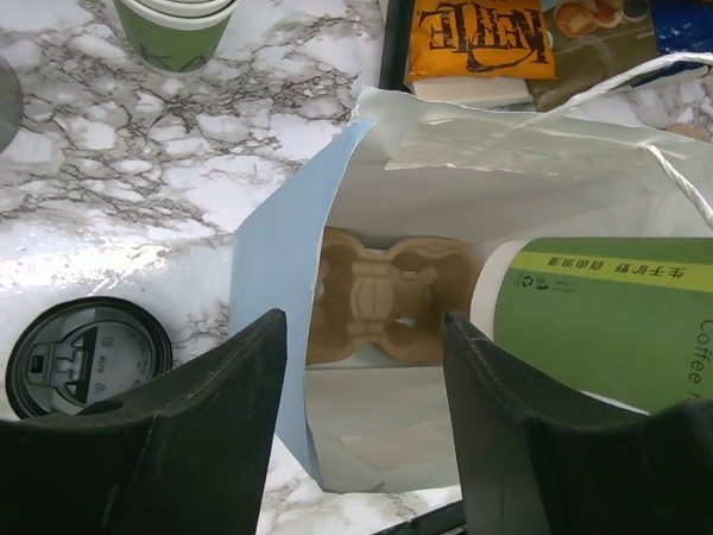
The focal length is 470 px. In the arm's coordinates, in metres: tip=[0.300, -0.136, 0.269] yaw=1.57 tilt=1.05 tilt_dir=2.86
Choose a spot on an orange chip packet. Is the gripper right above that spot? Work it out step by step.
Orange chip packet: at (479, 26)
Going straight down, the gripper lands at: (239, 317)
Offset right in the picture ≈ 0.187 m
Offset up in the picture ≈ 0.259 m
Picture right, in the arm's axes = (cos(yaw), sin(yaw)) = (cos(1.57), sin(1.57)) = (0.001, 1.000)
Picture up, in the arm's axes = (-sin(yaw), cos(yaw)) = (-1.000, 0.001)
Move = offset right * picture right + offset up * picture up = 0.187 * (0.001, 1.000) + 0.259 * (-1.000, 0.001) = (-0.259, 0.187) m
Target = tip + move = (0.300, -0.136) + (-0.259, 0.187) = (0.041, 0.051) m
Distance to move = sqrt((-0.259)^2 + 0.187^2) = 0.319 m
Lined up (within 0.02 m)? 0.319 >= 0.02, so no
